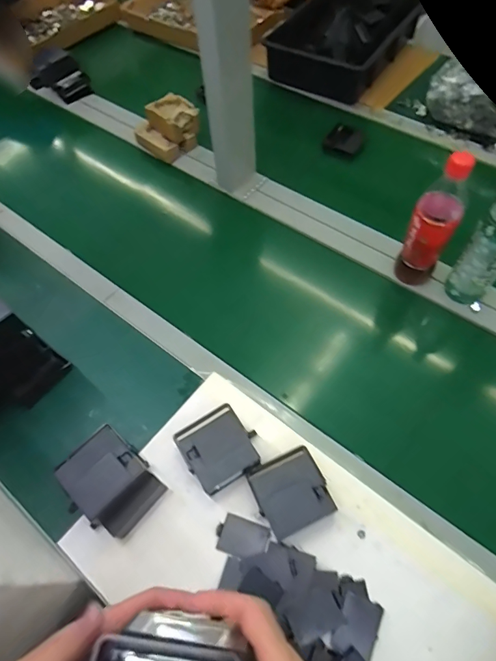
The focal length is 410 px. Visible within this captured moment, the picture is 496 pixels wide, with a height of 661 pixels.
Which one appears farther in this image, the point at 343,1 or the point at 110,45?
the point at 110,45

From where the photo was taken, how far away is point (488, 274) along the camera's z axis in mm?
615

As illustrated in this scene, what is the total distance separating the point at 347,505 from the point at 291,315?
3.683ft

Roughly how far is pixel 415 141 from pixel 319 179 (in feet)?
0.712

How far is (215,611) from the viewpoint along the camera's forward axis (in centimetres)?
29.5

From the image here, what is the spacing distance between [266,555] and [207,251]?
1428 millimetres

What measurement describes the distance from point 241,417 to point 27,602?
31.8 centimetres

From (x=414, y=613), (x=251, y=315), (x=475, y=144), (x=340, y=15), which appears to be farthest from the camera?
(x=251, y=315)

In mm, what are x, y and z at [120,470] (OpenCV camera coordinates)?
(-159, 174, 512)

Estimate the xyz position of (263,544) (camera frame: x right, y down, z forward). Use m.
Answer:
(0.019, 0.270, 0.522)

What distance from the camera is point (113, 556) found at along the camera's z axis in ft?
1.778

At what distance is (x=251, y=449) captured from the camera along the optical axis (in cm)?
55.9

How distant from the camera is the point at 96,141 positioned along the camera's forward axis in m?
1.228

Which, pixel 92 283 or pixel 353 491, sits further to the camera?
pixel 92 283

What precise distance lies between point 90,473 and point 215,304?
1.353 meters

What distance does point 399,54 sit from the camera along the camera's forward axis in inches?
41.08

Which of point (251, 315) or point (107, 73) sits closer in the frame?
point (107, 73)

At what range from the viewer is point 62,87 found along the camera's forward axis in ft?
3.469

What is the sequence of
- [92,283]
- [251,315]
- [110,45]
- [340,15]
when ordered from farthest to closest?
[251,315], [110,45], [340,15], [92,283]

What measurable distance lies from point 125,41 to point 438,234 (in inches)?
45.44

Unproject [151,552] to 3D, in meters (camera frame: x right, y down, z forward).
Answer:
(-0.126, 0.290, 0.540)

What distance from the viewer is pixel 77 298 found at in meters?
0.767

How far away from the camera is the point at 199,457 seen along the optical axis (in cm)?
55.5
